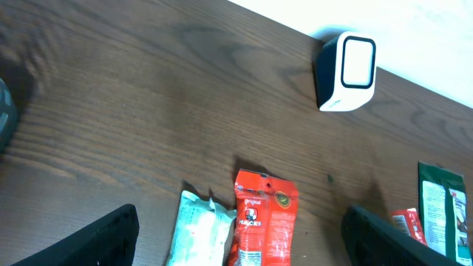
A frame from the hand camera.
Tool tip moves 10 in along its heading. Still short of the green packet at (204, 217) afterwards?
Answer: No.
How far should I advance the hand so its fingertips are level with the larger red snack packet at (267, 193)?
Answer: 8.2 in.
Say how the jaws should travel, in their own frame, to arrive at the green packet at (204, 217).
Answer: Left by 1.8 in / down by 6.6 in / forward by 6.5 in.
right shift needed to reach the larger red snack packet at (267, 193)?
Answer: Yes.
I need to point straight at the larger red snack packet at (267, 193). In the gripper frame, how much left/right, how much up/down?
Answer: Right by 1.7 in / down by 6.4 in.
